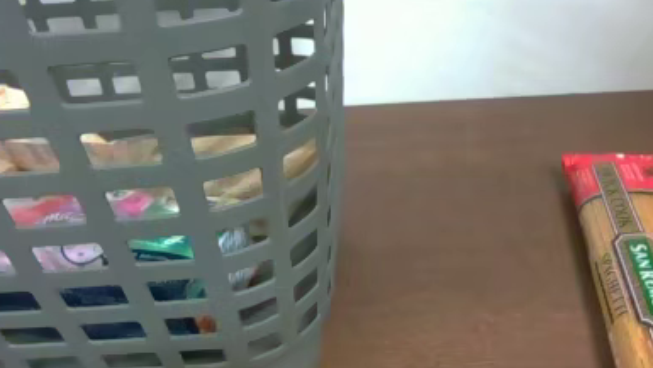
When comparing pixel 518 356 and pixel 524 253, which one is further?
pixel 524 253

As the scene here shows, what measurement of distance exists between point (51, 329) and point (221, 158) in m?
0.13

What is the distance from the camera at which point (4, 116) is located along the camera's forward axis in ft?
0.60

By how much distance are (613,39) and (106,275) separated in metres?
0.55

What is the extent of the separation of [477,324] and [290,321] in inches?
4.69

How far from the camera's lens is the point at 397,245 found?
39.3 cm

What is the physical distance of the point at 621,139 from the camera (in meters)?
0.49

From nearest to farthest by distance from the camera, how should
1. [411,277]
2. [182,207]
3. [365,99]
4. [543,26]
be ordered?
[182,207] < [411,277] < [543,26] < [365,99]

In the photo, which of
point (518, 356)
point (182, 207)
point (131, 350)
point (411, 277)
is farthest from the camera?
point (411, 277)

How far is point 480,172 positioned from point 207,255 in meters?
0.31

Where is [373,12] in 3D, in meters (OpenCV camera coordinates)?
(0.050, -0.176, 0.574)

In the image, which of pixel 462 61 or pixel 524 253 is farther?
pixel 462 61

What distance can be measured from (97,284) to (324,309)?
0.12 m

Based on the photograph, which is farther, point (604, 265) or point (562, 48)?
point (562, 48)

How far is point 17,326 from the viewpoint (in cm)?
24.9

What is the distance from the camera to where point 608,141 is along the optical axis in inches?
19.42

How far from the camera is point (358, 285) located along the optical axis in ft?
1.18

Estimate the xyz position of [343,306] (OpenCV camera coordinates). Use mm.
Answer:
(11, 77, 344)

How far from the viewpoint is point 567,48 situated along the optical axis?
57.4 cm

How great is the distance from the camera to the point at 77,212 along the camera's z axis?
0.700ft

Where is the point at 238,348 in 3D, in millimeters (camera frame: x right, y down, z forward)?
(-41, 78, 261)

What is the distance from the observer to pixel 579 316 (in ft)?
1.03

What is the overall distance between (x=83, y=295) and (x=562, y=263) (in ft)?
0.93
